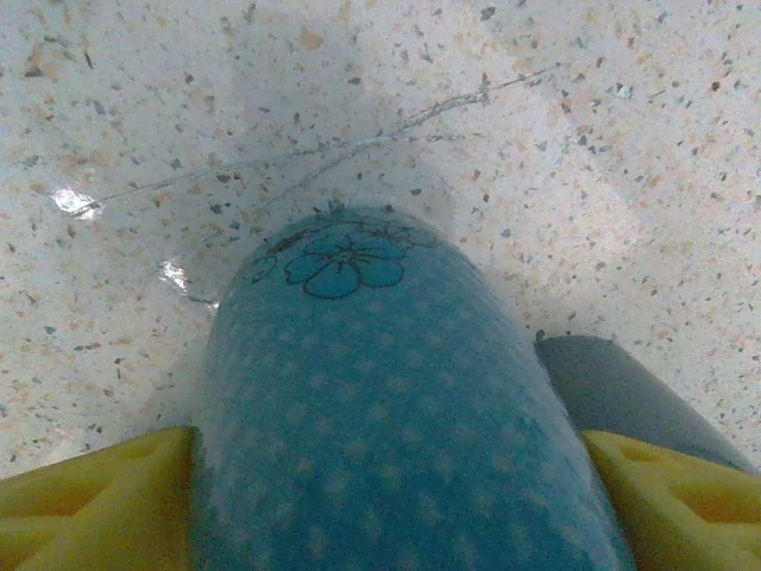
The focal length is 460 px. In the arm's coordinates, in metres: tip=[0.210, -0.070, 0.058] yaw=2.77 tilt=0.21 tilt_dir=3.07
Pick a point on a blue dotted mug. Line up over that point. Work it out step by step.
Blue dotted mug: at (381, 405)
Going straight down, the gripper lands at: (353, 331)
Error right in the picture ≈ -0.005 m (measured parallel to the ground, though from here the point appears right of the landing spot)
Error up in the picture ≈ 0.028 m (measured parallel to the ground, though from here the point appears below the landing spot)
Picture right, in the arm's axes = (cos(yaw), sin(yaw)) = (cos(2.77), sin(2.77)) = (-0.932, 0.363)
Picture up, in the arm's axes = (-sin(yaw), cos(yaw)) = (-0.363, -0.932)
Move = error right × picture right + error up × picture up = -0.005 × (-0.932, 0.363) + 0.028 × (-0.363, -0.932) = (-0.006, -0.028) m
New position = tip + move = (0.210, -0.070) + (-0.006, -0.028) = (0.204, -0.098) m
Length of the move = √((-0.006)² + (-0.028)²) = 0.029 m
Lined up already (within 0.02 m)? 0.029 ≥ 0.02, so no
